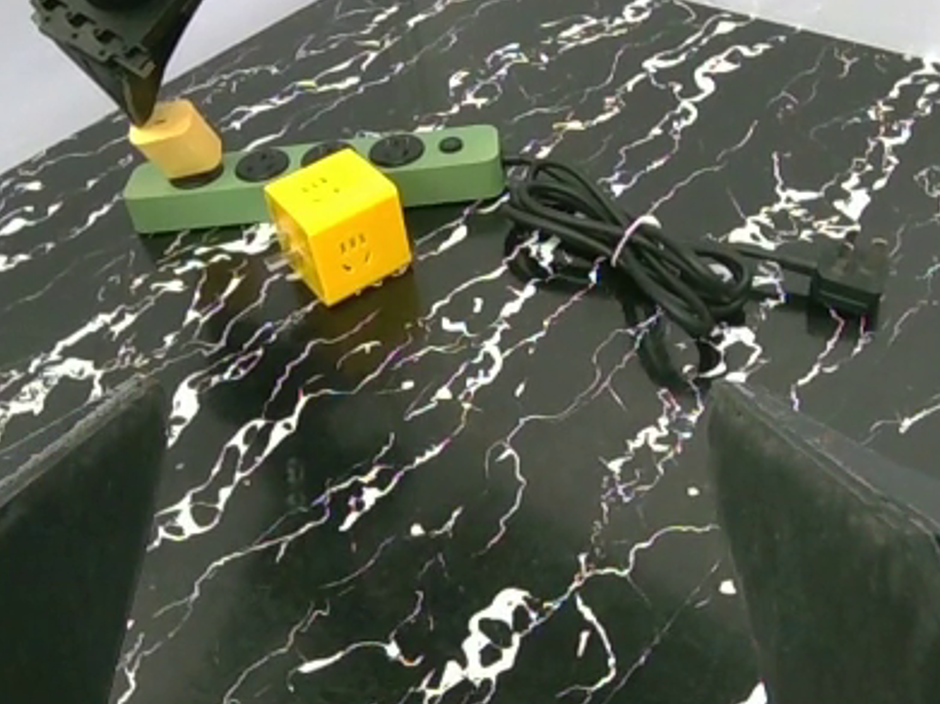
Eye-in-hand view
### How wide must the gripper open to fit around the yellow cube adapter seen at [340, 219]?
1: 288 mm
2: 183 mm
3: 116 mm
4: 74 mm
4: 74 mm

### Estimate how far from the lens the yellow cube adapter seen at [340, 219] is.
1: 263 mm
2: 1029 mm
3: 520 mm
3: 520 mm

